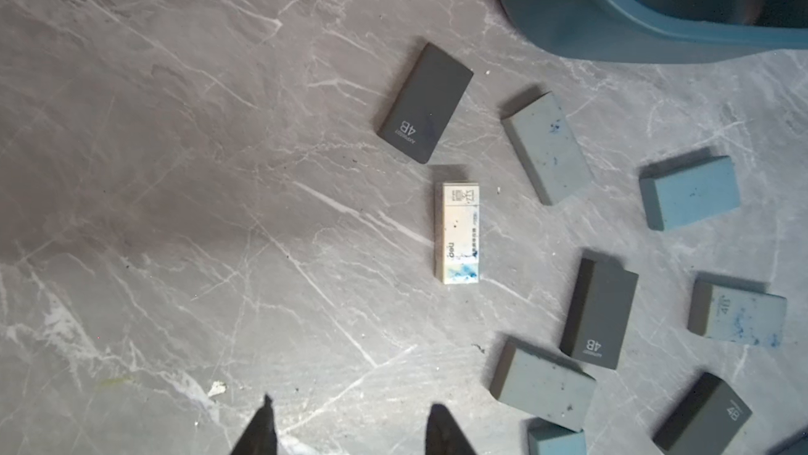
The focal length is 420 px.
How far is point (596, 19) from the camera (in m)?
0.15
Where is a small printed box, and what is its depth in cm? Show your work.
Location: (460, 193)
Edge pixels: (457, 283), (459, 183)
Apparent size = sqrt((459 - 457)**2 + (283 - 183)**2) = 100 px
Real size ~ 4.2 cm
Depth = focal length * real size / apparent size = 420 * 4.2 / 100 = 17.6 cm
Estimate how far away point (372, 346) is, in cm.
19.1
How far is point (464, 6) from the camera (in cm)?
19.6
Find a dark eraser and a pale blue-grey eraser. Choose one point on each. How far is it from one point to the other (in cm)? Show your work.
Dark eraser: pixel (435, 85), depth ~ 18.4 cm
Pale blue-grey eraser: pixel (694, 193), depth ~ 20.2 cm
Offset in the image plane ~ 13.8 cm
Depth offset = 20.2 - 18.4 = 1.8 cm
Distance = sqrt(offset in the image plane**2 + depth offset**2) = sqrt(13.8**2 + 1.8**2) = 13.9 cm
